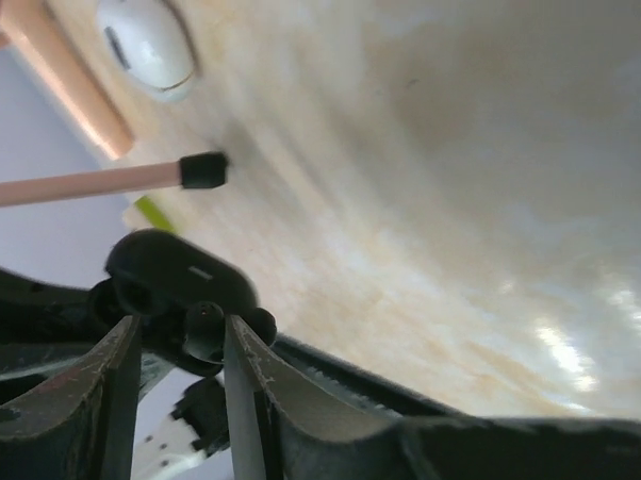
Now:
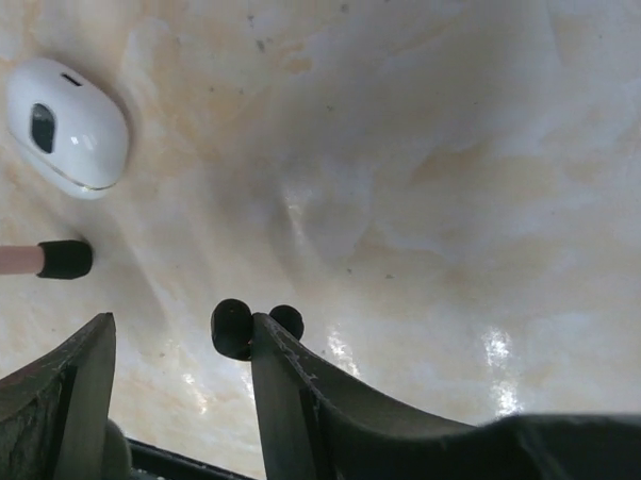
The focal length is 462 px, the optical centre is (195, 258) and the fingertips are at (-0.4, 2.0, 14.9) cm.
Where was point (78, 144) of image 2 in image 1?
[144, 51]
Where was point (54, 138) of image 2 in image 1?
[124, 53]
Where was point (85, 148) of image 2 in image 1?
[148, 53]
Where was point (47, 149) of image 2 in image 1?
[127, 65]
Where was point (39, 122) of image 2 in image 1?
[114, 45]
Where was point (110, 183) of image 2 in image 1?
[182, 78]
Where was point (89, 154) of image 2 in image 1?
[153, 58]
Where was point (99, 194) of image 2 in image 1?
[180, 91]
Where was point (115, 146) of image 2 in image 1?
[167, 42]
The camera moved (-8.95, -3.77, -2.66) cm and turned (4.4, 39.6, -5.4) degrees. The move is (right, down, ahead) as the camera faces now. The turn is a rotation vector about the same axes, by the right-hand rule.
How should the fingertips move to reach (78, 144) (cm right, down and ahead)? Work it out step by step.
In image 1: (144, 51)
Lens distortion: small
Corrected for the turn = (144, 51) rotated by (-4.4, -39.6, 5.4) degrees = (-238, -2)
Shift in x = -238 − 78 = -316 px
Pixels from centre = -238 − 195 = -433 px
Depth = (focal length × move right − pixels from centre × move ahead) / shift = (462 × (-8.95) − (-433) × (-2.66)) / (-316) = (-4134.9 − 1151.78) / (-316) = -5286.68 / (-316) = 16.7 cm
Right of the camera = (x − centre x) × depth / focal length = (78 − 195) × 16.7 / 462 = -4.2 cm
Down from the camera = (y − centre y) × depth / focal length = (144 − 258) × 16.7 / 462 = -4.1 cm
Offset = (right, down, depth) − fingertips = (-4.2, -4.1, 16.7) − (-0.4, 2.0, 14.9) = (-3.8, -6.1, 1.8) cm
Between the fingers? no
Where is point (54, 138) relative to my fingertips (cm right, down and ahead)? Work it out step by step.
In image 1: (124, 53)
Lens distortion: small
Corrected for the turn = (124, 53) rotated by (-4.4, -39.6, 5.4) degrees = (-276, -12)
Shift in x = -276 − 54 = -330 px
Pixels from centre = -276 − 195 = -471 px
Depth = (focal length × move right − pixels from centre × move ahead) / shift = (462 × (-8.95) − (-471) × (-2.66)) / (-330) = (-4134.9 − 1252.86) / (-330) = -5387.76 / (-330) = 16.3 cm
Right of the camera = (x − centre x) × depth / focal length = (54 − 195) × 16.3 / 462 = -5.0 cm
Down from the camera = (y − centre y) × depth / focal length = (138 − 258) × 16.3 / 462 = -4.2 cm
Offset = (right, down, depth) − fingertips = (-5.0, -4.2, 16.3) − (-0.4, 2.0, 14.9) = (-4.6, -6.2, 1.4) cm
Between the fingers? no
